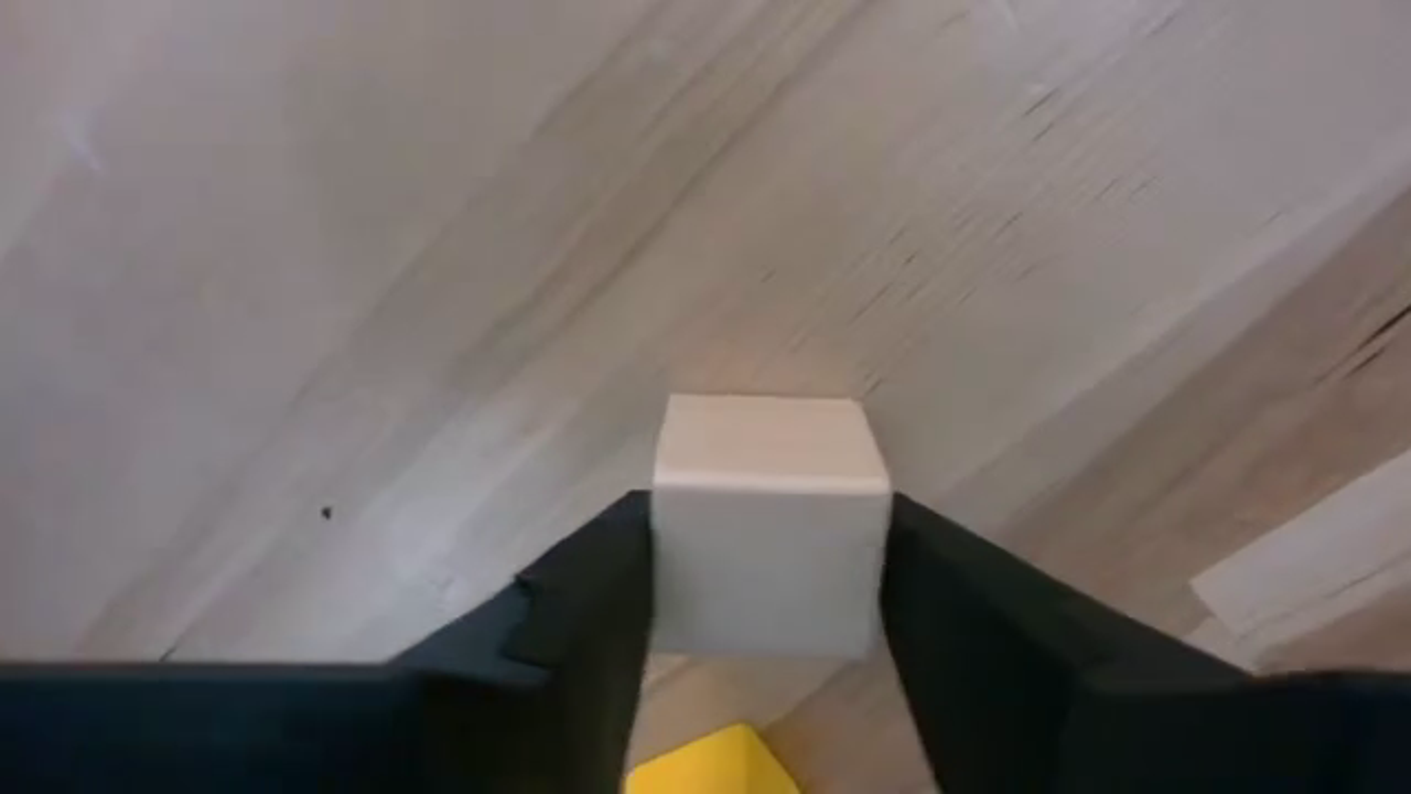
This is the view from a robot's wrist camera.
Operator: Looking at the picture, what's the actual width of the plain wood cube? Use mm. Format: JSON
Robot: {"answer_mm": 31}
